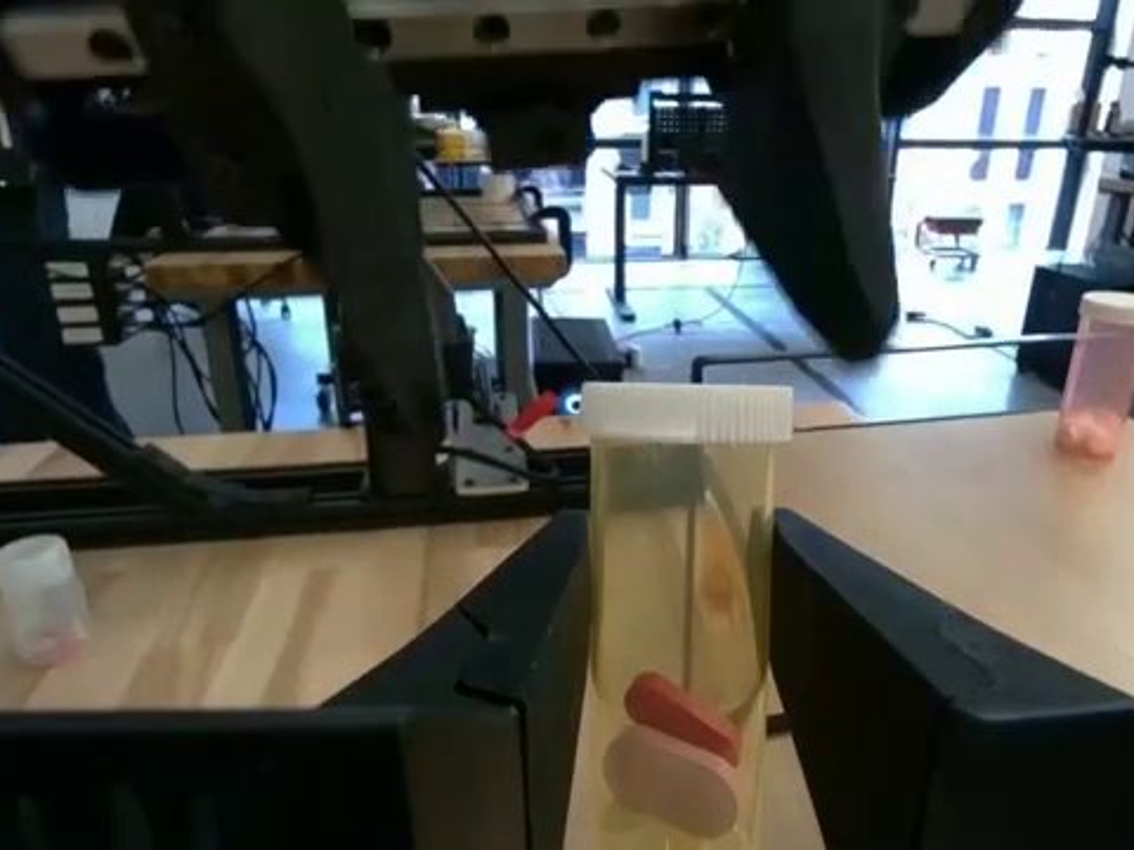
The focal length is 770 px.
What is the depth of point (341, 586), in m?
0.459
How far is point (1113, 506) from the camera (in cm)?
26.0
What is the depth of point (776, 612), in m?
0.097
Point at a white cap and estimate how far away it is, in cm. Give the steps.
Position in the image: (631, 412)
Endpoints: (584, 410), (789, 417)
Size in pixels = sqrt((789 - 584)**2 + (417 - 410)**2) = 205 px
Physical size ~ 2.6 cm
Depth = focal length * physical size / size in pixels = 770 * 2.6 / 205 = 9.8 cm
